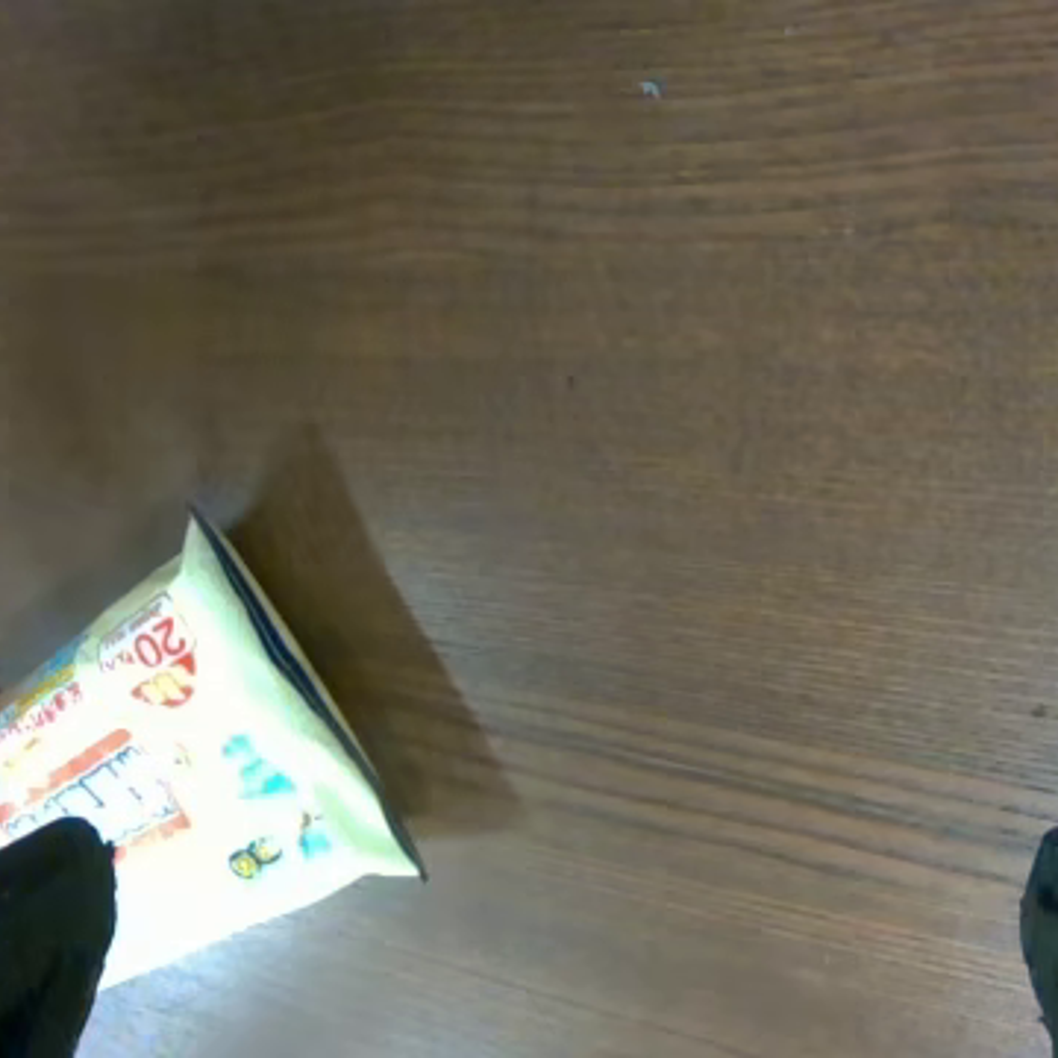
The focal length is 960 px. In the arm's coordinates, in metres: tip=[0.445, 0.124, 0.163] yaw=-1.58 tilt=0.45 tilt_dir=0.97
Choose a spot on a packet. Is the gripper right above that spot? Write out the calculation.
Packet: at (171, 736)
Where the gripper would land: (811, 550)
Offset right in the picture ≈ -0.193 m
Offset up in the picture ≈ -0.073 m
Picture right, in the arm's axes = (cos(yaw), sin(yaw)) = (cos(-1.58), sin(-1.58)) = (-0.009, -1.000)
Picture up, in the arm's axes = (-sin(yaw), cos(yaw)) = (1.000, -0.009)
Move = offset right * picture right + offset up * picture up = -0.193 * (-0.009, -1.000) + (-0.073) * (1.000, -0.009) = (-0.071, 0.194) m
New position = tip + move = (0.445, 0.124) + (-0.071, 0.194) = (0.374, 0.318) m
Distance to move = sqrt((-0.071)^2 + 0.194^2) = 0.207 m
Lined up (within 0.02 m)? 0.207 >= 0.02, so no
